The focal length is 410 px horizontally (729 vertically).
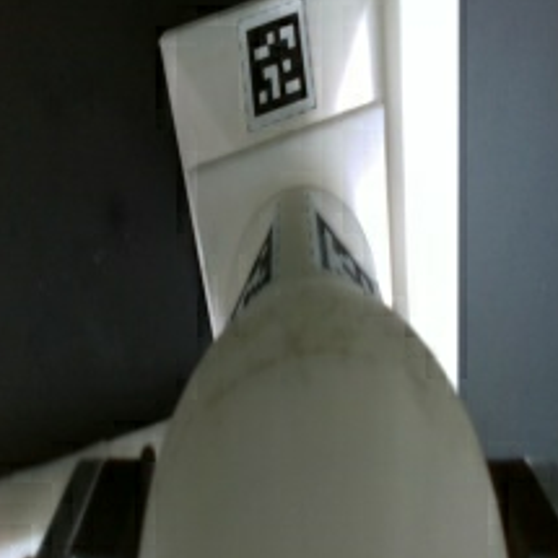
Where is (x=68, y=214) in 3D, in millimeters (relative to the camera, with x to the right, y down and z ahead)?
(-93, -16, 183)

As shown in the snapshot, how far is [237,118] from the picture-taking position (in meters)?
0.16

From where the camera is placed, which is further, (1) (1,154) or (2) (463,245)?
(2) (463,245)

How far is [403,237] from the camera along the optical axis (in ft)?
0.54

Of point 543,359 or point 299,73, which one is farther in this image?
point 543,359

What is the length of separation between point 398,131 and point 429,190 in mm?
18

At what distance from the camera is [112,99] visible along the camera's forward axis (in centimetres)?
17.2

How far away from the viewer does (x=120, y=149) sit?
0.18 m

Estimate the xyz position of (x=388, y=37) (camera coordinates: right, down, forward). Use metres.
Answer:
(0.041, -0.051, 0.153)

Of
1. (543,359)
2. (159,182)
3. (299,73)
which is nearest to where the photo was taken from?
(299,73)

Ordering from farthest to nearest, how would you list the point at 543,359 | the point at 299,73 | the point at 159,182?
1. the point at 543,359
2. the point at 159,182
3. the point at 299,73

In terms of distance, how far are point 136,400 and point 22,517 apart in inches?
2.41

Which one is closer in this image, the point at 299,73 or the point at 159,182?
the point at 299,73

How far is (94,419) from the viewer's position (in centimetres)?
21.1

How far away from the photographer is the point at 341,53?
0.16m

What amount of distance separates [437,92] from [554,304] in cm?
11.4

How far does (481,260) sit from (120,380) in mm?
181

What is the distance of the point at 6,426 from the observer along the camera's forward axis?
0.686 ft

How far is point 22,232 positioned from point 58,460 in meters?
0.07

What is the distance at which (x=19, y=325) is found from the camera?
195mm

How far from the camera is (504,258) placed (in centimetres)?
20.0

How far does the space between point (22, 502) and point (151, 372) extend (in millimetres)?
73

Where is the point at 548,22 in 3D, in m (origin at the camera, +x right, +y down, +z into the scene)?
(0.115, -0.062, 0.172)
